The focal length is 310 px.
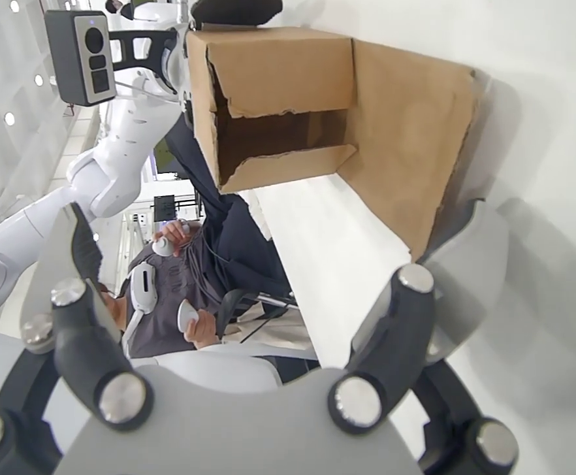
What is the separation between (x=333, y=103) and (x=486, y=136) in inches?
3.12

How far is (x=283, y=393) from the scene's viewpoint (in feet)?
0.223

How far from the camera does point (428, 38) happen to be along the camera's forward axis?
0.362 ft

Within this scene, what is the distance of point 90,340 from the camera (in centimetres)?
6.8

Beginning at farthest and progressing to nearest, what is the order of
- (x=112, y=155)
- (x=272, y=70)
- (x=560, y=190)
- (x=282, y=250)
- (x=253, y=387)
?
(x=253, y=387)
(x=112, y=155)
(x=282, y=250)
(x=272, y=70)
(x=560, y=190)

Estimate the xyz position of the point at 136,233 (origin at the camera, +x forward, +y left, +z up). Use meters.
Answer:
(5.956, 3.045, 0.059)

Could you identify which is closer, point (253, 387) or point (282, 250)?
point (282, 250)

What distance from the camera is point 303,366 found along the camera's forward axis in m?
0.677

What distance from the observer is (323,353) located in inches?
11.81

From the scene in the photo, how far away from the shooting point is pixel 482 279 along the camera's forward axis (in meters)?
0.081

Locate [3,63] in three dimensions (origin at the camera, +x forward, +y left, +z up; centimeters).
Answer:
(461.6, 538.0, 319.3)

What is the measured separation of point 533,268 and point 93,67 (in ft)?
0.891

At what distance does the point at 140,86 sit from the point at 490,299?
0.389m

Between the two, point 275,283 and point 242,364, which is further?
point 275,283

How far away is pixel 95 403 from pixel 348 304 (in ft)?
0.617

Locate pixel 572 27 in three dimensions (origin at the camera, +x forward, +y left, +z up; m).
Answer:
(0.069, -0.071, 0.050)

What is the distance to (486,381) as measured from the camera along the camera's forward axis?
12.4 centimetres

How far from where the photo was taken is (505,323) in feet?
0.365

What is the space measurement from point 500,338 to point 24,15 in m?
8.598

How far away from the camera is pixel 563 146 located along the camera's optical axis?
0.263ft

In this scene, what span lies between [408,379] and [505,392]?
0.073 m

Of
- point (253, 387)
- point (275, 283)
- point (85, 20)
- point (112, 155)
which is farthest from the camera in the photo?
point (275, 283)

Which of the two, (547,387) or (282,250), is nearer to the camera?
(547,387)
